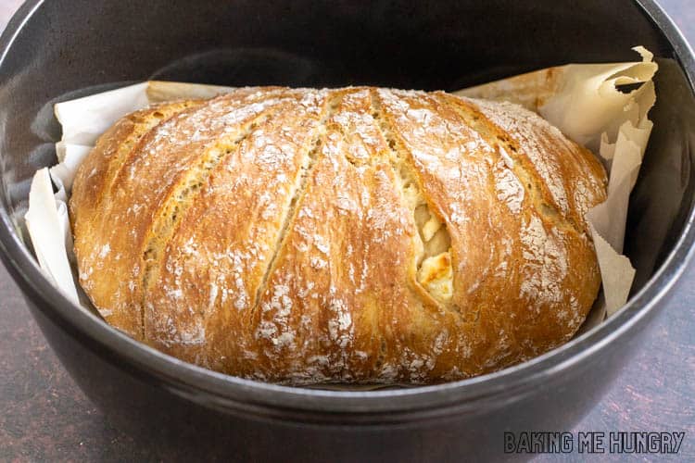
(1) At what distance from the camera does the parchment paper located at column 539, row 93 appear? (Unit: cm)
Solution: It's about 57 cm away.
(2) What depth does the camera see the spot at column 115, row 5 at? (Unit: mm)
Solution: It's 549 mm away.
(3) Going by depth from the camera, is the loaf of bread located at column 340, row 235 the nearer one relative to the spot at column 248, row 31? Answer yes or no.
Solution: yes
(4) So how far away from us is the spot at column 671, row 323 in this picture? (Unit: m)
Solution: About 0.58 m from the camera.
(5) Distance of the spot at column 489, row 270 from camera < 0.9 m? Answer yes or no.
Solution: yes
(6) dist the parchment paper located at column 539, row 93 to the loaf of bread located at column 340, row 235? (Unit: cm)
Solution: Straight line: 14 cm.
